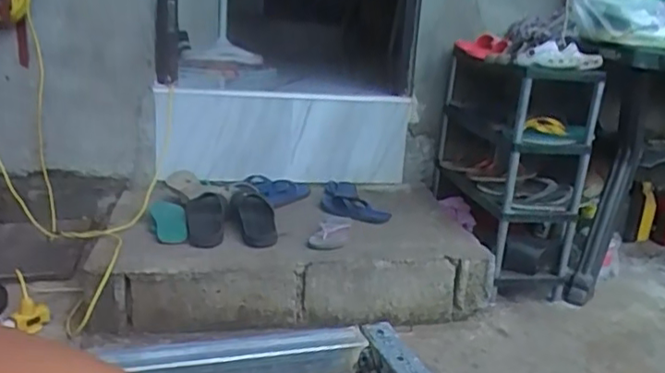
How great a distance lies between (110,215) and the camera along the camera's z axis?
177.5 cm

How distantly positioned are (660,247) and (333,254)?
4.110 feet

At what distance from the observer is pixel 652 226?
2.098 metres

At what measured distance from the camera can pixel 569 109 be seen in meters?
1.571

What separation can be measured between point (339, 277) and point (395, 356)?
109.3 centimetres

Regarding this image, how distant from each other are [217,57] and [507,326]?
1.422 m

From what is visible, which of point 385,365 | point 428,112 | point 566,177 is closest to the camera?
point 385,365

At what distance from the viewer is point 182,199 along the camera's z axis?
1699 mm

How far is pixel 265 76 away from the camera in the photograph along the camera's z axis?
2.133 metres

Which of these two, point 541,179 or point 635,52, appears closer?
point 635,52

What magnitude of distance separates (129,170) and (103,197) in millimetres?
107

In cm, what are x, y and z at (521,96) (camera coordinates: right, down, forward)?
(45.5, -21.7, 147.4)

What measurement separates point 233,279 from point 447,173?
89.9 cm

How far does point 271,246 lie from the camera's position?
1.505m

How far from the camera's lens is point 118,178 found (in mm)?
1833

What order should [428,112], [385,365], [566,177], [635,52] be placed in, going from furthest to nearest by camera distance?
[428,112] → [566,177] → [635,52] → [385,365]

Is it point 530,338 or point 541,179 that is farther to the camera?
point 541,179

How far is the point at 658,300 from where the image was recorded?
1717mm

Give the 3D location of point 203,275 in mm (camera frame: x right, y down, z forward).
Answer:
(-290, 201, 1379)

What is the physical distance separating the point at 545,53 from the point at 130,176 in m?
1.189

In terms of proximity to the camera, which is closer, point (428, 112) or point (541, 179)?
point (541, 179)

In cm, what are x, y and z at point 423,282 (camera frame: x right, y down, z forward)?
(22.4, 23.8, 150.8)

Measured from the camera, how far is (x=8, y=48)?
59.25 inches
